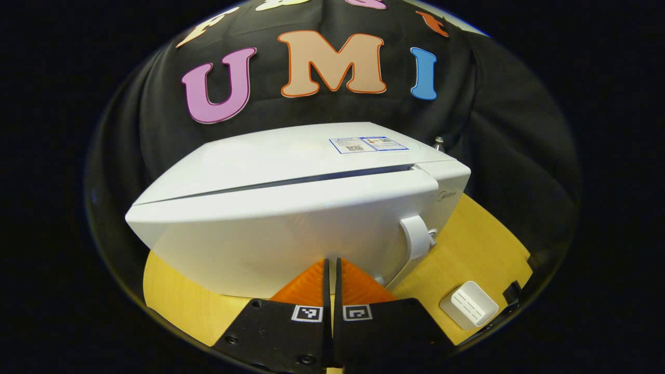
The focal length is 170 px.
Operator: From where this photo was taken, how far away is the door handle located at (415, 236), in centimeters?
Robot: roughly 11.2 centimeters
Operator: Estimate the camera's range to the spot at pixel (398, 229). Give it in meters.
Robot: roughly 0.129 meters
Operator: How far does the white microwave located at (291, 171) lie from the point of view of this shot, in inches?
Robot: roughly 4.9 inches
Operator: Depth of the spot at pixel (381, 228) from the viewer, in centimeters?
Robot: roughly 12.2 centimeters
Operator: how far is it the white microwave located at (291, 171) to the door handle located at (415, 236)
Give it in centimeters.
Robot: roughly 11.2 centimeters
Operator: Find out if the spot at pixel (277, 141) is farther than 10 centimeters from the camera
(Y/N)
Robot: Y
